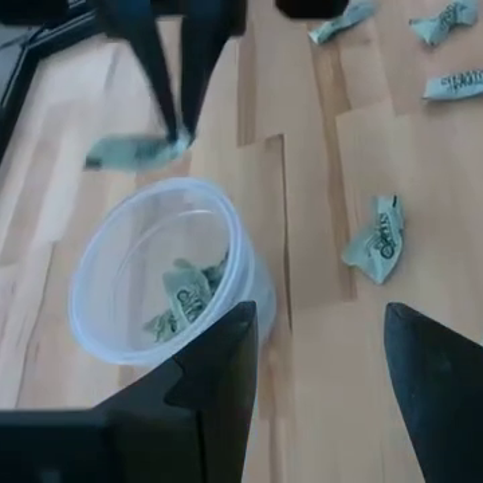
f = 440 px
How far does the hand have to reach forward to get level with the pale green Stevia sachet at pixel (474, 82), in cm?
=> 21.7 cm
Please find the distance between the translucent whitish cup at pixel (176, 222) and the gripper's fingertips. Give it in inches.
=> 6.8 in
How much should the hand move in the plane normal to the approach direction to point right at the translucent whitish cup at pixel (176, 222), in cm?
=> left by 7.5 cm, down by 2.1 cm
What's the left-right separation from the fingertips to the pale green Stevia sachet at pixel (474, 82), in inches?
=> right by 4.7 in
